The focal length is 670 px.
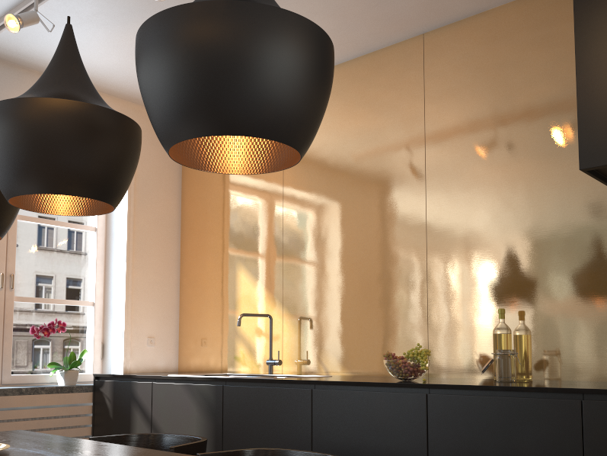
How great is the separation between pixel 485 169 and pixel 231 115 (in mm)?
2443

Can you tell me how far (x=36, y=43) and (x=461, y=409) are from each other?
313 cm

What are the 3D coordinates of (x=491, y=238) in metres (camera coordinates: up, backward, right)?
(-0.05, -3.39, 0.95)

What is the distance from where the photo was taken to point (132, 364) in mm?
4629

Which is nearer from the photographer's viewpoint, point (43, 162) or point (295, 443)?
point (43, 162)

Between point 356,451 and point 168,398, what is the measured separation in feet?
4.50

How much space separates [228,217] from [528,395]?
2.78m

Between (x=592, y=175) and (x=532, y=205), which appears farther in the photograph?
(x=532, y=205)

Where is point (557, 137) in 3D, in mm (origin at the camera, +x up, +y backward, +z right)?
(427, -3241, 1209)

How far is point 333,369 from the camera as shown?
155 inches

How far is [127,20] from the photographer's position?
3751 mm

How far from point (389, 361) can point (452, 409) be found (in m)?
0.46

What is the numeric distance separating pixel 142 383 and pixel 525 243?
234 cm

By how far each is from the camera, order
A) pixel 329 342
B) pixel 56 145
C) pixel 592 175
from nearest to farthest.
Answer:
1. pixel 56 145
2. pixel 592 175
3. pixel 329 342

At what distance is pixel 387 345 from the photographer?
12.2ft

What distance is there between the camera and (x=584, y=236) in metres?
3.08

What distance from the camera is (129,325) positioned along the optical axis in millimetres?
4635

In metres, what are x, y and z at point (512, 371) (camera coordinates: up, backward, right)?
(-0.63, -2.91, 0.92)

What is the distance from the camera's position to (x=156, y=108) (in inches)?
52.7

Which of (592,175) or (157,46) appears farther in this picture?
(592,175)

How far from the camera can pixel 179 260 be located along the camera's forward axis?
5055mm

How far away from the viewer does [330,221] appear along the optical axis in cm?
412

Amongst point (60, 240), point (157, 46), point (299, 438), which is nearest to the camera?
point (157, 46)
